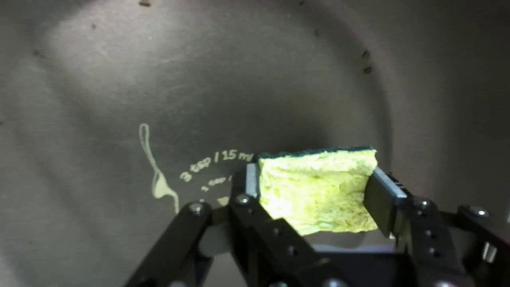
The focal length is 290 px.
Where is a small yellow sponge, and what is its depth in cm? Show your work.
Pixel: (312, 181)
Opposite edges: (316, 151), (322, 230)
Apparent size = √((322 - 316)² + (230 - 151)²) = 79 px
Physical size ≈ 4.5 cm
Distance from the camera = focal length × physical size / apparent size = 290 × 4.5 / 79 = 16.5 cm
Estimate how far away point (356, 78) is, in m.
0.169
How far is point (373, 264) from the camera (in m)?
0.089
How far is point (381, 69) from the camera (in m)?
0.170
